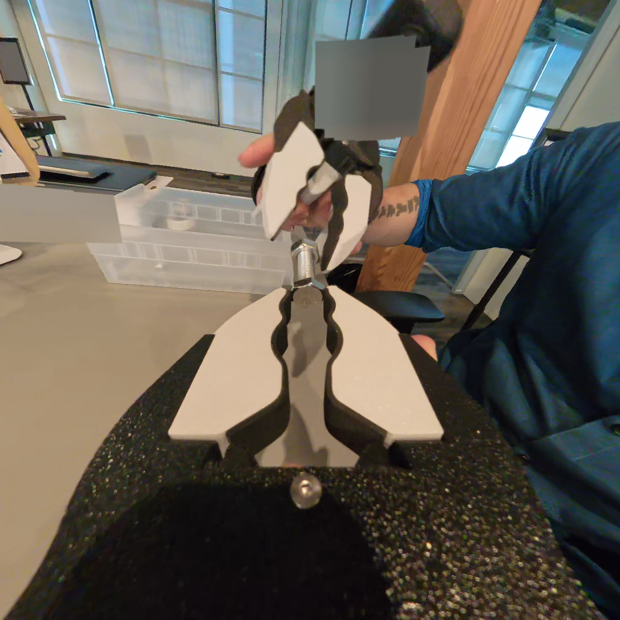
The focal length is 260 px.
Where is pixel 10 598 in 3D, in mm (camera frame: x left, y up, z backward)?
(172, -165, -149)

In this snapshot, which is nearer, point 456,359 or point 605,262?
point 605,262

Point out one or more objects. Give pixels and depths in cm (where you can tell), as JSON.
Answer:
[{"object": "wooden post", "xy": [453, 134], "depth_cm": 75.7}, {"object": "table", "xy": [67, 335], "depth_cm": 30.6}, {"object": "bolt", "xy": [304, 265], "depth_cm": 14.5}, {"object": "clear plastic box", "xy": [201, 248]}]

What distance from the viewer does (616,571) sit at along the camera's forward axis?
25.6 cm

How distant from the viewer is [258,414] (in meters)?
0.067

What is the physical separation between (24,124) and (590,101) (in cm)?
399.1

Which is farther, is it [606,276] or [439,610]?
[606,276]

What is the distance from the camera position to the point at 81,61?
361.8 centimetres

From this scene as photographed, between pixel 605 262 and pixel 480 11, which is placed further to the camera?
pixel 480 11

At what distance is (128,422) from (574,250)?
0.434m

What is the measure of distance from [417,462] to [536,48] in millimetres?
5789

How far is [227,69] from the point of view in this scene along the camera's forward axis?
386.1cm

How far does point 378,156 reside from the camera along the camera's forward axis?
223 mm

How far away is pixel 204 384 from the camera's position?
0.245 ft

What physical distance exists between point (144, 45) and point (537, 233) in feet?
18.039

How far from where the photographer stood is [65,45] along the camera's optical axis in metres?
3.515

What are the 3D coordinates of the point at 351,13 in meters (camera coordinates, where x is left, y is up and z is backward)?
(-0.557, 4.010, -3.521)

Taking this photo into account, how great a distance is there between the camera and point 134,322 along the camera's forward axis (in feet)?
1.122
